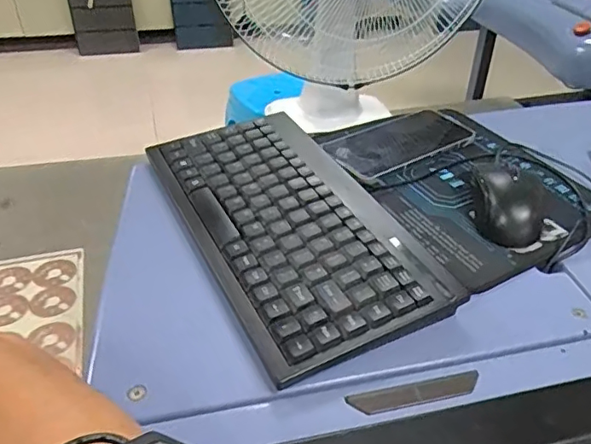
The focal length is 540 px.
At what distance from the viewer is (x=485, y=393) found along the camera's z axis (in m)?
0.333

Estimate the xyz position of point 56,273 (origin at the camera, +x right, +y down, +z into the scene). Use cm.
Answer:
(-34.5, 7.5, 81.0)

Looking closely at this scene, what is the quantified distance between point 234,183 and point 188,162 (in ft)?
0.183

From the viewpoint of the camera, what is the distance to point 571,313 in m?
0.385

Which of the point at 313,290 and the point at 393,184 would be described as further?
the point at 393,184

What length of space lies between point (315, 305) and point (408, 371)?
0.074 meters

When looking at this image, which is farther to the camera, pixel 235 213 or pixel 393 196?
pixel 393 196

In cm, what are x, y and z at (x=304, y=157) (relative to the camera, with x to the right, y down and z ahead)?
(0.8, -5.9, 49.8)

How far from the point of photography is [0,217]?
2.954 ft

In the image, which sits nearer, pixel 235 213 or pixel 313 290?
pixel 313 290

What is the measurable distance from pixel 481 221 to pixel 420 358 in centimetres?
15.9

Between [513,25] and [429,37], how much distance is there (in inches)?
35.71

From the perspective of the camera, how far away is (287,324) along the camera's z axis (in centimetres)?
34.8

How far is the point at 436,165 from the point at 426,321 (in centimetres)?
21.1

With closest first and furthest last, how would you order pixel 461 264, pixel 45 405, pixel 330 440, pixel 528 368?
pixel 45 405
pixel 330 440
pixel 528 368
pixel 461 264

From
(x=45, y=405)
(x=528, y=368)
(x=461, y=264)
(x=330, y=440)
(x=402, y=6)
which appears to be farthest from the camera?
(x=402, y=6)

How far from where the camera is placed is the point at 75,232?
880 mm

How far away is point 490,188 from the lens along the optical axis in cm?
46.8

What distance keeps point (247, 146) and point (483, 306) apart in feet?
0.847

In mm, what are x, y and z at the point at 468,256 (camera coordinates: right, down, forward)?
(141, 28, 435)

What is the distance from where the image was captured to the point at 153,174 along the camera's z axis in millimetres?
508

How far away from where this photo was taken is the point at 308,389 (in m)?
0.334

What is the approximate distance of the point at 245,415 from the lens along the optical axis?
12.56 inches
